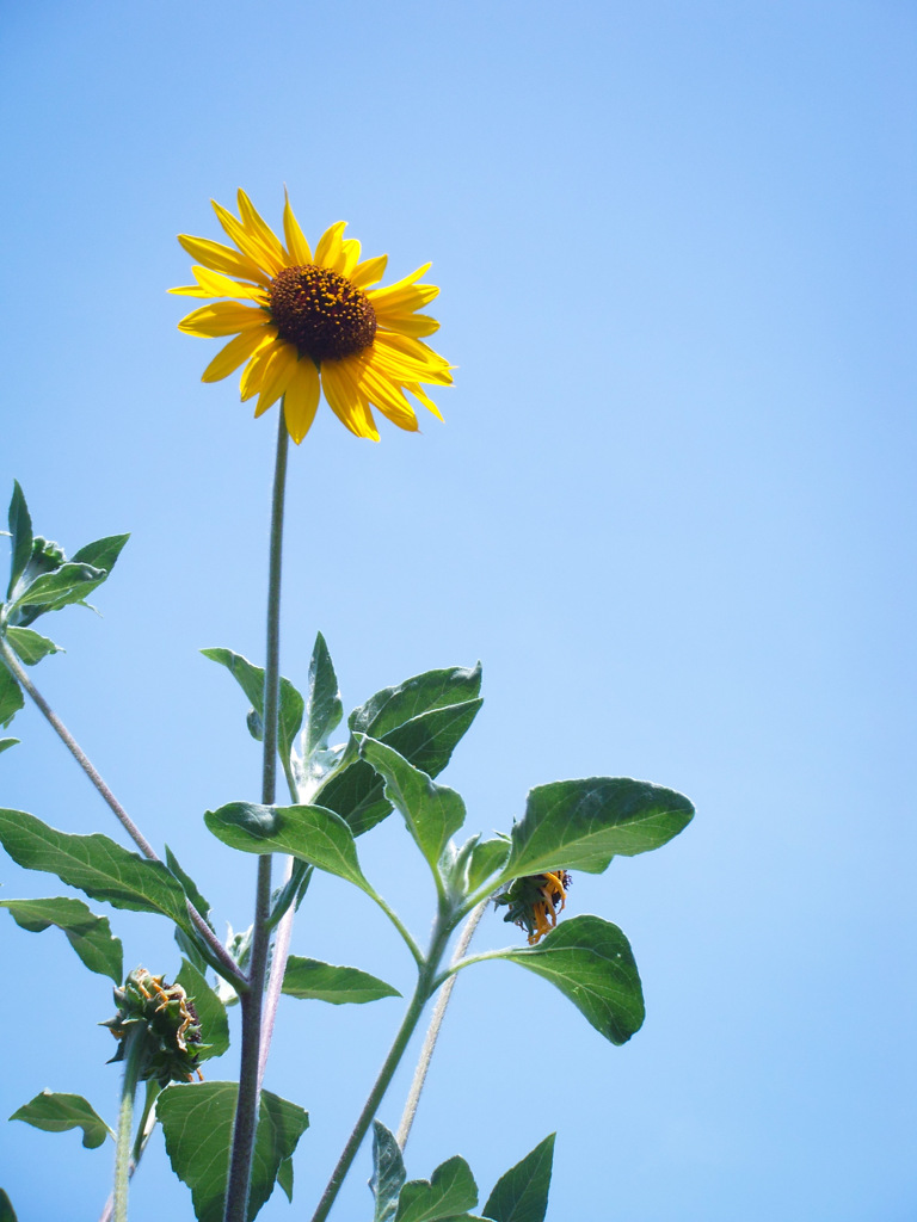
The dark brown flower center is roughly 3.8 cm across.
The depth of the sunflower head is 42.8 cm.
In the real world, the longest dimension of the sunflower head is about 10.2 cm.
